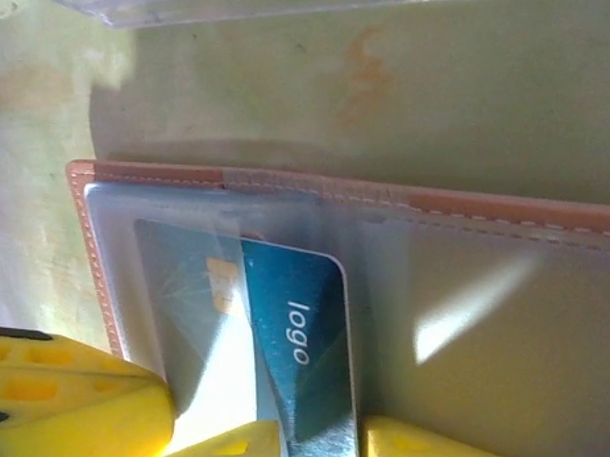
Query: Could you estimate how far the teal credit card near column 301, row 320 is from the camera in inches? Round it.
Result: 3 inches
Query: How far is the surface at column 351, row 430 from me, looking through this camera in inches? Round it.
Result: 3 inches
Query: What distance separates the surface at column 496, row 447 from the camera in inches? Round it.
Result: 3 inches
Query: How distant is the teal credit card near column 301, row 320 from the surface at column 339, row 34 in inches? Round it.
Result: 2 inches
Query: how far away is the surface at column 373, row 331 from the camera in this shot
Use inches. Round it.
Result: 4 inches
Query: Compare the depth of the surface at column 519, row 38 and the surface at column 361, row 391; which is closer to the camera?
Result: The surface at column 519, row 38
